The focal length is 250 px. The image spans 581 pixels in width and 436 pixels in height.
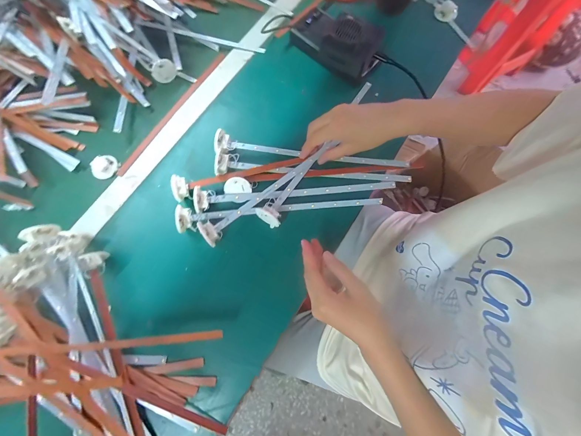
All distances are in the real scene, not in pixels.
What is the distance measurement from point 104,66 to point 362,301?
0.53 m

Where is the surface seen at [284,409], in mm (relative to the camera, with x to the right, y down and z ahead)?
(-23, 721, 934)

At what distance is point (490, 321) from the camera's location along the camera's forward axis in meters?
0.22

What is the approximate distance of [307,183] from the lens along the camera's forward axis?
1.228 feet

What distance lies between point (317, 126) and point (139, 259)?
0.31m

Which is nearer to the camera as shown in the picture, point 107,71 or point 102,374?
point 102,374

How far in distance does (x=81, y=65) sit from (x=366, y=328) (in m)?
0.56

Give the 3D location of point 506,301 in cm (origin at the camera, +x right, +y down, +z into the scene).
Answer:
(18.9, 7.3, 21.7)

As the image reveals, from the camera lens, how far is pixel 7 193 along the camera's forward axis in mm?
380

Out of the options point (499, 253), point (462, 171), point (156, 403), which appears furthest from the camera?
point (462, 171)

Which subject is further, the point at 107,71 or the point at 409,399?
the point at 107,71

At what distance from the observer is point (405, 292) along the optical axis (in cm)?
37.0

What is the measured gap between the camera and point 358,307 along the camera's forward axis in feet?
0.90

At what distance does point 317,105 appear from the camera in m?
0.43

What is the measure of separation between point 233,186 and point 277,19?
323mm

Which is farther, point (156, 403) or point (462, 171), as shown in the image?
point (462, 171)

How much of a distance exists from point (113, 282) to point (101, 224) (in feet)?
0.28

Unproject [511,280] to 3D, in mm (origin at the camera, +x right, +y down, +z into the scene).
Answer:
(195, 55, 219)

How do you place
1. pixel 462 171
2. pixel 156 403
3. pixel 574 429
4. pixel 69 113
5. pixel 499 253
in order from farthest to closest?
pixel 462 171 > pixel 69 113 > pixel 156 403 > pixel 499 253 > pixel 574 429

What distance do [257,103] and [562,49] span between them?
1.63m

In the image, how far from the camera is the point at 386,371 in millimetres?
268

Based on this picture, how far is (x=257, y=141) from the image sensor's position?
0.43m

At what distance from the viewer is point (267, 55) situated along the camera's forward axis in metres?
0.43
